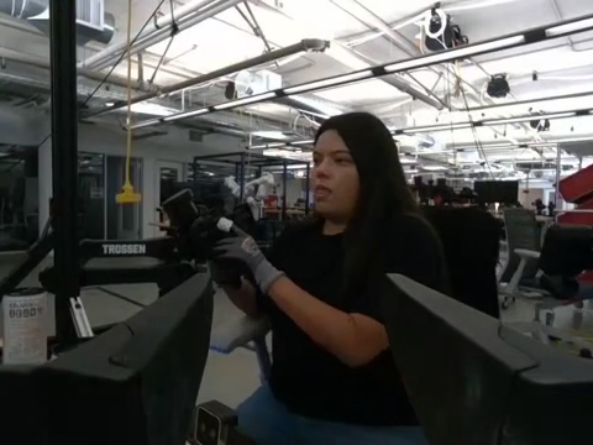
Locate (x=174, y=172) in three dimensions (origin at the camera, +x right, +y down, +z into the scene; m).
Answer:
(-1.544, -0.632, 4.972)

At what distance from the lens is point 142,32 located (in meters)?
3.479

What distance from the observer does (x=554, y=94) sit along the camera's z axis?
4.366 m

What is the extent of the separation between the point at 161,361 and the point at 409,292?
5.6 centimetres

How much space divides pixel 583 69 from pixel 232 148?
3984 millimetres

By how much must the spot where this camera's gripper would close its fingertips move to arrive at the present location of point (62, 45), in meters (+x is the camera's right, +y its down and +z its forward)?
(-0.425, -0.340, 0.581)

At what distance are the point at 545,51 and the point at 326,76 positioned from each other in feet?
7.186

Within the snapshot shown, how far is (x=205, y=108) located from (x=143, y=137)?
0.857m

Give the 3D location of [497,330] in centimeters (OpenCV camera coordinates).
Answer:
(3.7, 2.0, 7.5)

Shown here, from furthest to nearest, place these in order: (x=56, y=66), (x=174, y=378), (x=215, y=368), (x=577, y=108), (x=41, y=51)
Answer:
1. (x=577, y=108)
2. (x=41, y=51)
3. (x=215, y=368)
4. (x=56, y=66)
5. (x=174, y=378)

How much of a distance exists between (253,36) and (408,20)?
1409 millimetres

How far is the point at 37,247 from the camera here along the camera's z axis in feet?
2.239

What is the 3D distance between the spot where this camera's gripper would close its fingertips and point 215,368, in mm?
2889

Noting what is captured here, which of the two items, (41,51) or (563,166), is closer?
(41,51)

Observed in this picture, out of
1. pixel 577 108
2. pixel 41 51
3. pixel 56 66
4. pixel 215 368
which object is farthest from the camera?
pixel 577 108

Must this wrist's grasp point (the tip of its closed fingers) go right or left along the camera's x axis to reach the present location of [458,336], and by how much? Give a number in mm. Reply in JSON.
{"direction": "right", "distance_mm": 27}

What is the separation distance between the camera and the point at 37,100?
14.537 feet

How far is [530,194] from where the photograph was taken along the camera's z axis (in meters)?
4.520

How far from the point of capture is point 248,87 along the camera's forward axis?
4597 millimetres

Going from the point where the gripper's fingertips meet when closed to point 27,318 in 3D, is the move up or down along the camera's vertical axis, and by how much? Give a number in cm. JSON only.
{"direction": "down", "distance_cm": 11.7}

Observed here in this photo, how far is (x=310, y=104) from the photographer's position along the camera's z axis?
16.299ft

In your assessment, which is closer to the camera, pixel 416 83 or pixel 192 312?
pixel 192 312

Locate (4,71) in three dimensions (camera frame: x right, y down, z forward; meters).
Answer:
(-3.122, -1.620, 4.038)

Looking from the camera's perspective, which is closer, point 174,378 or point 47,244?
point 174,378

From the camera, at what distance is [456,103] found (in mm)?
4749

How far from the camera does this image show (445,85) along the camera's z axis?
4590 millimetres

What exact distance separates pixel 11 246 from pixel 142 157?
1780 millimetres
